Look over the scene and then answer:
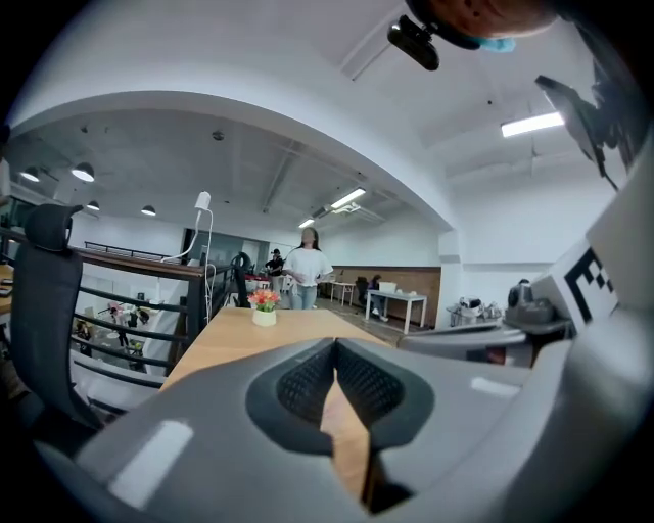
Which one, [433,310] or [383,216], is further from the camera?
[383,216]

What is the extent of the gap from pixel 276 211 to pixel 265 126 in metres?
4.669

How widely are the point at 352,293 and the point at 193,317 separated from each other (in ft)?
14.618

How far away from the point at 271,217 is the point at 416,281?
495.5 centimetres

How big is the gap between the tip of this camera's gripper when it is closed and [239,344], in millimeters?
565

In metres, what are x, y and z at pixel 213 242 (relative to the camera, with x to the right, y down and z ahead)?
(-3.919, -0.621, 4.370)

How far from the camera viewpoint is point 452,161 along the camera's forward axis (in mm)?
2094

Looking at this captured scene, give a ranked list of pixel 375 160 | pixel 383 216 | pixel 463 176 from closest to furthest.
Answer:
pixel 375 160 → pixel 463 176 → pixel 383 216

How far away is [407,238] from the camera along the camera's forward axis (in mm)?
3531

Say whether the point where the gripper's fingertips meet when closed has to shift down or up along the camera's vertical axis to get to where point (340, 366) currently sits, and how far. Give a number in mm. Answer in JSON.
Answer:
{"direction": "down", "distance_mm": 20}

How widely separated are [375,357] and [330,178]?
386.0 cm

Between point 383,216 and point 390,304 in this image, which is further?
point 383,216

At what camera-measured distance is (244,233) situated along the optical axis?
4.733 metres

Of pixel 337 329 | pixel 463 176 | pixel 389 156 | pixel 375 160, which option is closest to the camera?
pixel 337 329

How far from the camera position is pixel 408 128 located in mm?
1753

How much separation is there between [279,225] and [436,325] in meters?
5.448

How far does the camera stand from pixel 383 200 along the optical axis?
3.760 meters

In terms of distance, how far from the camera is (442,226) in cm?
237.0

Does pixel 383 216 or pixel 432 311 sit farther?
pixel 383 216

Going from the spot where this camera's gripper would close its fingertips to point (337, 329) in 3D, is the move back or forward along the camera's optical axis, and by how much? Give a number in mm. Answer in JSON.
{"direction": "forward", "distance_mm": 688}

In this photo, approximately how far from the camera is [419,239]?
10.728ft

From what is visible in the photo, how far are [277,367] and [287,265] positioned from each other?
1928 millimetres

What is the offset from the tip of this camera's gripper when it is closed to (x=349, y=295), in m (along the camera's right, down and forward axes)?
(0.600, 1.064, 4.775)

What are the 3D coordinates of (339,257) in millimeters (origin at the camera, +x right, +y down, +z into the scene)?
(306, -119, 5443)

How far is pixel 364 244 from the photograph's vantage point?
4631 millimetres

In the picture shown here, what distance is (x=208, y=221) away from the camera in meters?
4.148

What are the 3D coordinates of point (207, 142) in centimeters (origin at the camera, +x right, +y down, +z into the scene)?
(-244.3, -236.3, 210.6)
